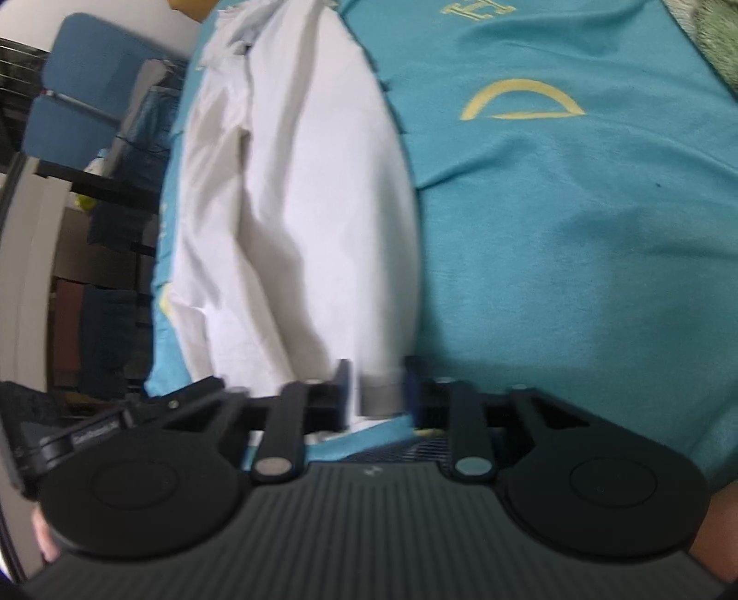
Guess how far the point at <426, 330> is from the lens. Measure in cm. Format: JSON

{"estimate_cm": 17.1}

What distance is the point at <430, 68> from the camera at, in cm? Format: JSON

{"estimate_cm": 18.5}

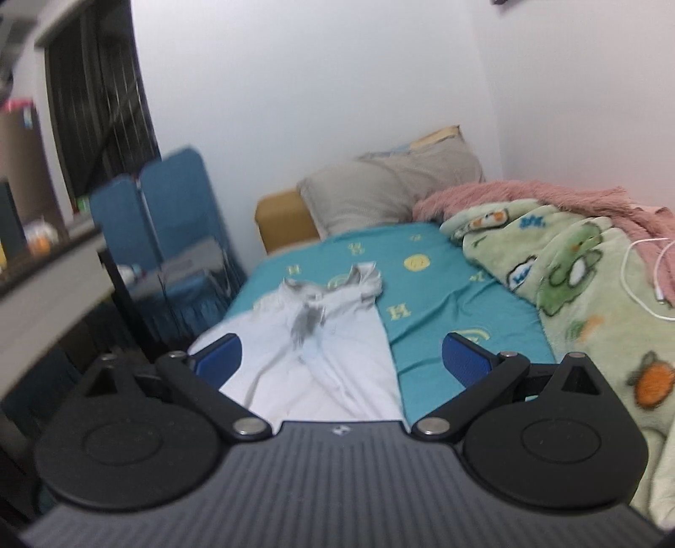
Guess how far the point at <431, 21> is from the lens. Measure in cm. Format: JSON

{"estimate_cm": 98.5}

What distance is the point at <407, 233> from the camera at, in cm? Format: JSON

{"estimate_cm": 98.1}

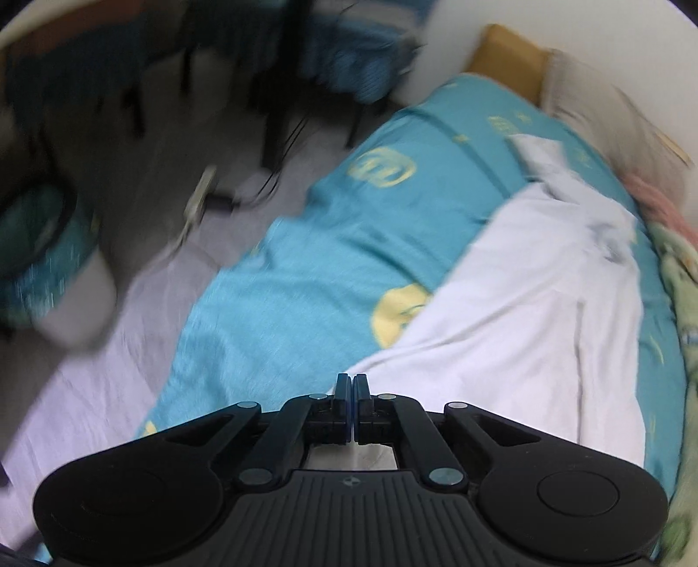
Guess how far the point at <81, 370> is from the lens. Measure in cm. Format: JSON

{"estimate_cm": 47.2}

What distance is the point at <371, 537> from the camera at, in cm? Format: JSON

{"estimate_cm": 4.4}

